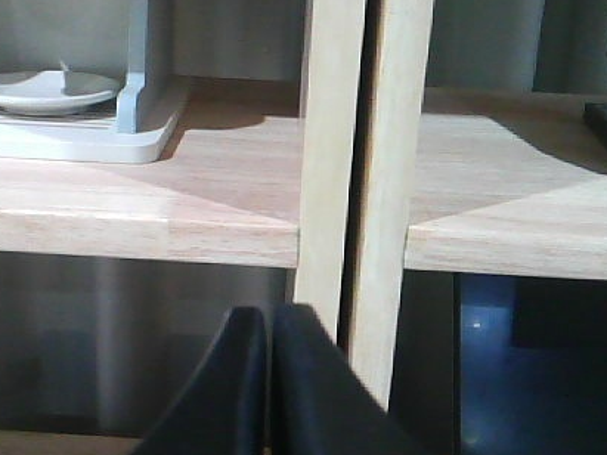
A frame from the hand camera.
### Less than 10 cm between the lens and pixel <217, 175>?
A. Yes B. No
B. No

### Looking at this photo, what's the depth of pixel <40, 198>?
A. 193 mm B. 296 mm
B. 296 mm

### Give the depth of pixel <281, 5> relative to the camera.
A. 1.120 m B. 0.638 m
B. 0.638 m

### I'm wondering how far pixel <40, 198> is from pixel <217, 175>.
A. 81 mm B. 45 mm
A. 81 mm

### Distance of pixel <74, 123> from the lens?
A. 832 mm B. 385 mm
B. 385 mm

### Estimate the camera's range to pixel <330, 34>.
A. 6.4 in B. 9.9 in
B. 9.9 in

